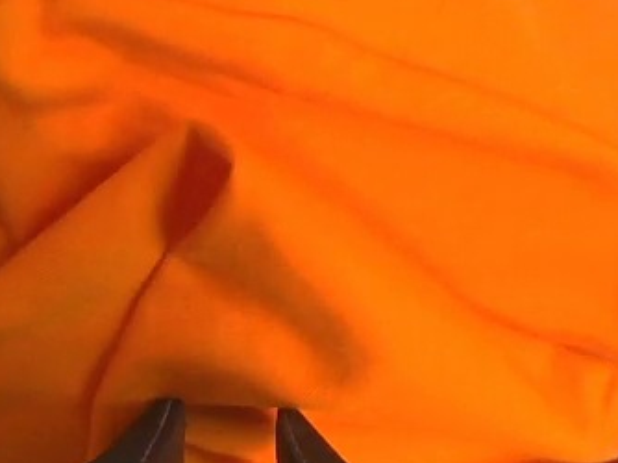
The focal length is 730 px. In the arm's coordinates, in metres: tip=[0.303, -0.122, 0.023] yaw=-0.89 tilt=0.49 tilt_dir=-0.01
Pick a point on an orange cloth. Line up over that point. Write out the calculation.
Orange cloth: pixel (443, 167)
Spot straight below the gripper: (223, 420)
Gap right in the image ≈ 0.048 m
Gap up in the image ≈ 0.046 m
Image right, in the arm's axes = (cos(yaw), sin(yaw)) = (cos(-0.89), sin(-0.89)) = (0.629, -0.777)
Image up, in the arm's axes = (-sin(yaw), cos(yaw)) = (0.777, 0.629)
Move = gap right · image right + gap up · image up = 0.048 · (0.629, -0.777) + 0.046 · (0.777, 0.629) = (0.066, -0.008) m
Goal = tip + move = (0.303, -0.122) + (0.066, -0.008) = (0.369, -0.130) m
Distance to move = √(0.066² + (-0.008)²) = 0.066 m
Lined up before moving (within 0.02 m)? 0.066 ≥ 0.02, so no
